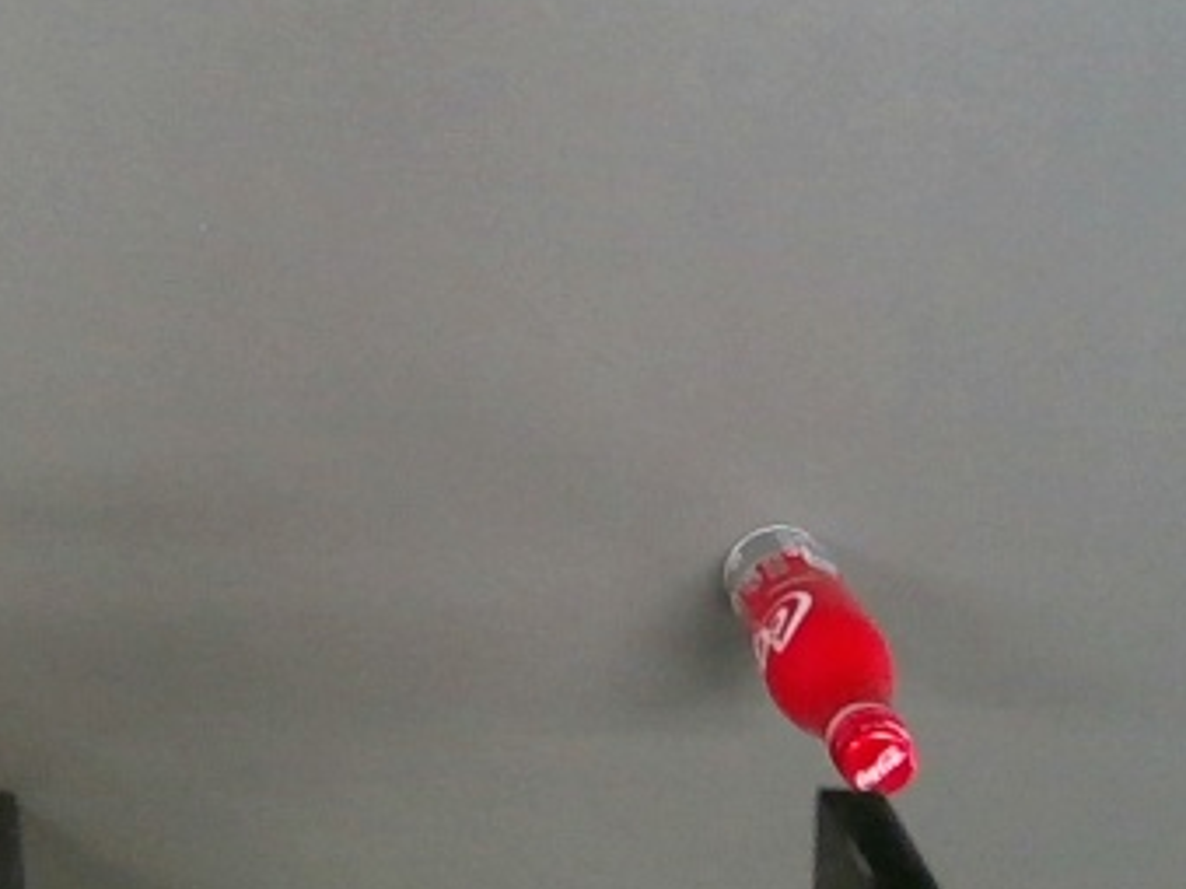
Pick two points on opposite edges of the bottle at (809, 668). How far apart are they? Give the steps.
Real size: about 4.9 cm
Edges: (767, 687), (883, 636)
Size in the image = sqrt((883 - 767)^2 + (687 - 636)^2) = 127 px
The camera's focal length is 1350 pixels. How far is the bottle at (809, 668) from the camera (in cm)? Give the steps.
Distance from the camera = focal length * real size / size in the image = 1350 * 4.9 / 127 = 52.1 cm
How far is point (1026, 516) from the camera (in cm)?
65.1
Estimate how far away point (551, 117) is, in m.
0.61
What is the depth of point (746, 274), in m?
0.63
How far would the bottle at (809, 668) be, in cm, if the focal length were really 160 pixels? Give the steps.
Distance from the camera = focal length * real size / size in the image = 160 * 4.9 / 127 = 6.2 cm
